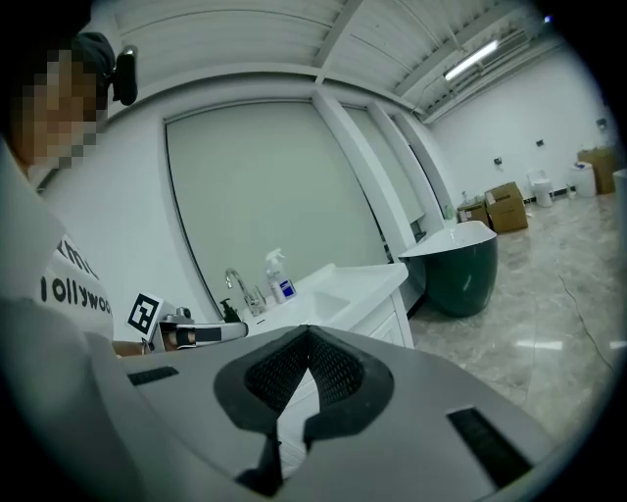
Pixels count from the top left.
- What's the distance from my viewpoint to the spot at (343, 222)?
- Depth: 1244 mm.
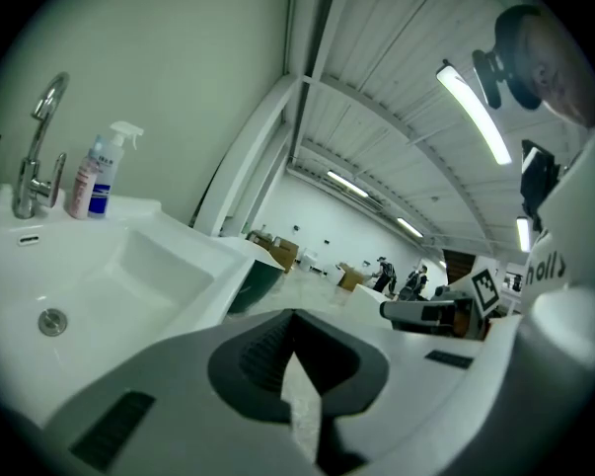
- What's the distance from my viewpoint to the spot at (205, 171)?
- Depth: 1061 mm.
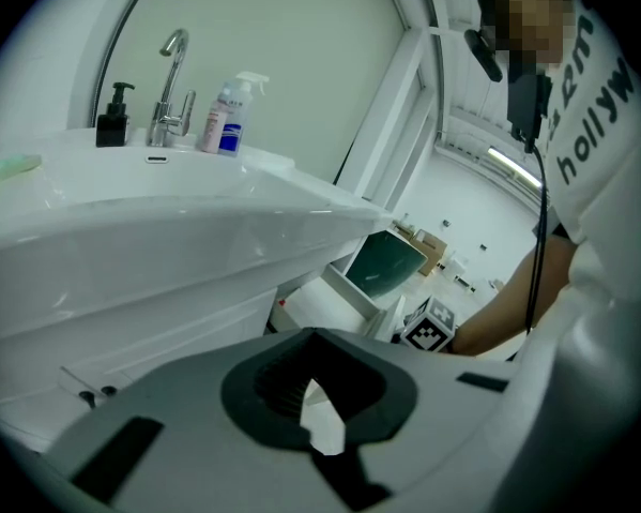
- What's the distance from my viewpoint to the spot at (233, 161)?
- Depth: 377 mm.
